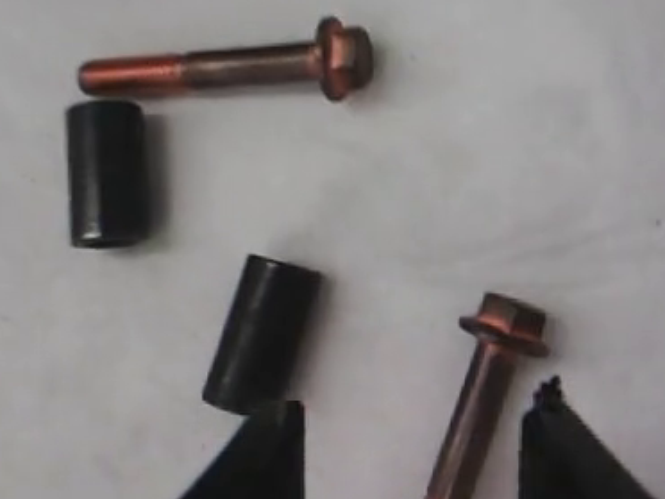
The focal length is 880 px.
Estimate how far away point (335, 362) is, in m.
0.199
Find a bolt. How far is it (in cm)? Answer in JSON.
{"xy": [465, 471], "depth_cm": 18.2}
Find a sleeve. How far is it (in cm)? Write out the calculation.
Location: (263, 329)
Edges: (238, 413), (288, 264)
Span in the image = √((288 - 238)² + (413 - 264)²) = 157 px
Real span ≈ 3.3 cm
Depth = focal length × real span / span in the image = 880 × 3.3 / 157 = 18.5 cm
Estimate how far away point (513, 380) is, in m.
0.191
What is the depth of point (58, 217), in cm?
21.8
